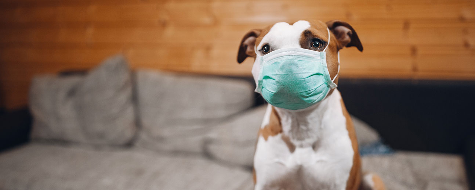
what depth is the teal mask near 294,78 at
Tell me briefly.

Roughly 0.60 metres from the viewpoint.

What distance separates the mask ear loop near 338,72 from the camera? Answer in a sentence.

The mask ear loop near 338,72 sits about 0.68 metres away.

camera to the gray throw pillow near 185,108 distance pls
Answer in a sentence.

The camera is 1.56 metres from the gray throw pillow near 185,108.

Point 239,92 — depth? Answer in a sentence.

I'd say 1.55 metres.

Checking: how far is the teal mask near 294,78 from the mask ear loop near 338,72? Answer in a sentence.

I get 0.12 metres.

